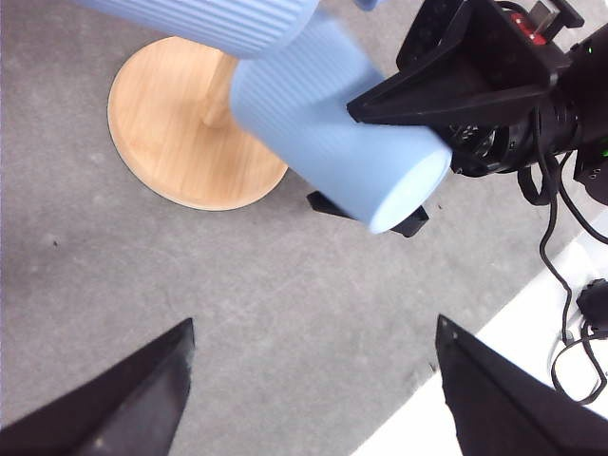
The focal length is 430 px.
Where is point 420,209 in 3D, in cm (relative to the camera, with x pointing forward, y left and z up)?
(33.7, -8.1, 1.4)

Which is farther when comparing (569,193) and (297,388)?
(569,193)

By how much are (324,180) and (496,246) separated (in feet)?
1.06

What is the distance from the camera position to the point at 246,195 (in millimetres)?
361

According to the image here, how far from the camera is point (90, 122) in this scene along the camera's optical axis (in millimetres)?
332

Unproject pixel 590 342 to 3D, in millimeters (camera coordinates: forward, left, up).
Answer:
(501, -317, -133)

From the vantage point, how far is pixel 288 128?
22.2cm

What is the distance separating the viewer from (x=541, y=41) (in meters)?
0.22

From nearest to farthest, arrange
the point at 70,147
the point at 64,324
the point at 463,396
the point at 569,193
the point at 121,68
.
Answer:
the point at 463,396 → the point at 64,324 → the point at 70,147 → the point at 121,68 → the point at 569,193

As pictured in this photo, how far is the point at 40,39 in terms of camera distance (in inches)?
12.99

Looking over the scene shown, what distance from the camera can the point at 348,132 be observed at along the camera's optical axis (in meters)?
0.21

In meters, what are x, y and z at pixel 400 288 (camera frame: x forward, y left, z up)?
(0.416, -0.081, -0.059)

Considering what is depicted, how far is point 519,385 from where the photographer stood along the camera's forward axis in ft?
0.29

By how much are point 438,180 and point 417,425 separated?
251 mm

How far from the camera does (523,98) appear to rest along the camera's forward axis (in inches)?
7.79

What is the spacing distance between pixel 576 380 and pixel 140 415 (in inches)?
20.55

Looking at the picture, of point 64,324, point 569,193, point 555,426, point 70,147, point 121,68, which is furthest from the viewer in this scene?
point 569,193

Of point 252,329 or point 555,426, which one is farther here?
point 252,329

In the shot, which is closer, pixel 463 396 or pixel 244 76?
pixel 463 396

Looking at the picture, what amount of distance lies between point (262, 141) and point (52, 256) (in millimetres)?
179

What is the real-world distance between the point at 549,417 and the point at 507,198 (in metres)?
0.47

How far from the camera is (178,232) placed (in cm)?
34.1
